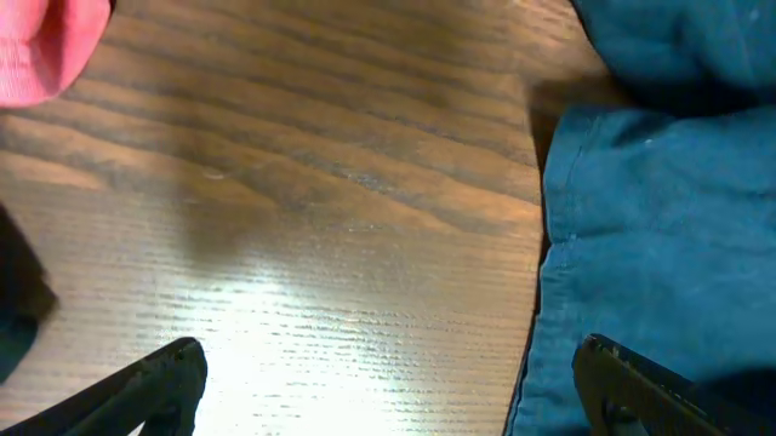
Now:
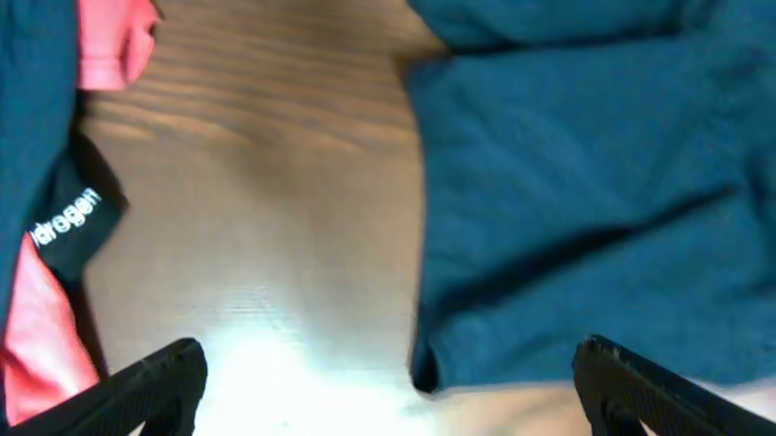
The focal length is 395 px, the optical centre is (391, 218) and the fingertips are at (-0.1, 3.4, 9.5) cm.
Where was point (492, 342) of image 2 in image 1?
out of view
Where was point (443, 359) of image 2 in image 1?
out of view
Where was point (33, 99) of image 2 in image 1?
out of view
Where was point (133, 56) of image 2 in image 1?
[73, 35]
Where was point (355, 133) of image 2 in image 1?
[444, 200]
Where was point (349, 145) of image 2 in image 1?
[432, 220]
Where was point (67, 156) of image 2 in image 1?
out of view
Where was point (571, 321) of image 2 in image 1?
out of view
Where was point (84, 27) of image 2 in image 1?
out of view
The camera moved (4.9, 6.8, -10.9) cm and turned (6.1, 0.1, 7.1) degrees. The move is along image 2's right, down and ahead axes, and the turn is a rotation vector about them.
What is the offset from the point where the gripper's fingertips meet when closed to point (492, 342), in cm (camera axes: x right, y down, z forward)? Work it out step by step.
Match in image 1: out of view, so can't triangulate
Depth by eye ~ 28.6 cm
Right of the camera = (x - centre x) * depth / focal length = (492 - 391) * 28.6 / 395 = 7.3 cm
Down from the camera = (y - centre y) * depth / focal length = (342 - 218) * 28.6 / 395 = 9.0 cm
Offset = (right, down, depth) - fingertips = (7.3, 9.0, 28.6) - (-0.1, 3.4, 9.5) = (7.4, 5.6, 19.1) cm
Between the fingers? no
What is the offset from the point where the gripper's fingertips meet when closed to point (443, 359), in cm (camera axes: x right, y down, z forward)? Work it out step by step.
Match in image 1: out of view, so can't triangulate
Depth by eye ~ 27.4 cm
Right of the camera = (x - centre x) * depth / focal length = (443 - 391) * 27.4 / 395 = 3.6 cm
Down from the camera = (y - centre y) * depth / focal length = (359 - 218) * 27.4 / 395 = 9.8 cm
Offset = (right, down, depth) - fingertips = (3.6, 9.8, 27.4) - (-0.1, 3.4, 9.5) = (3.7, 6.4, 17.9) cm
Between the fingers? no
